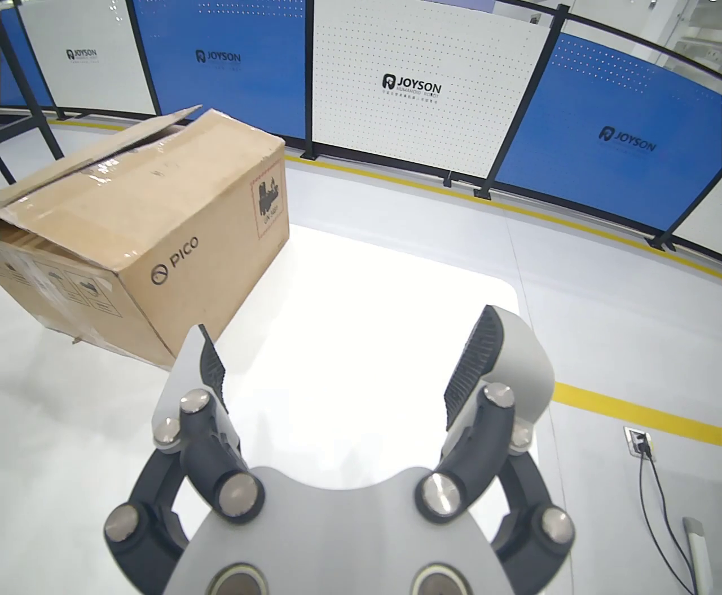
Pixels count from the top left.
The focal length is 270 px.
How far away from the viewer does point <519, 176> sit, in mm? 2099 millimeters.
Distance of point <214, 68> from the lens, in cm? 205.6 centimeters.
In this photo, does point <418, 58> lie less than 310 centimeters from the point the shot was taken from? Yep.
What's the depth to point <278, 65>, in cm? 196.5 centimeters.
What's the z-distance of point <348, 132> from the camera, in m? 2.205 meters.
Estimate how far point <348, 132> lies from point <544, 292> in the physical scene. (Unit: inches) 73.7 inches.
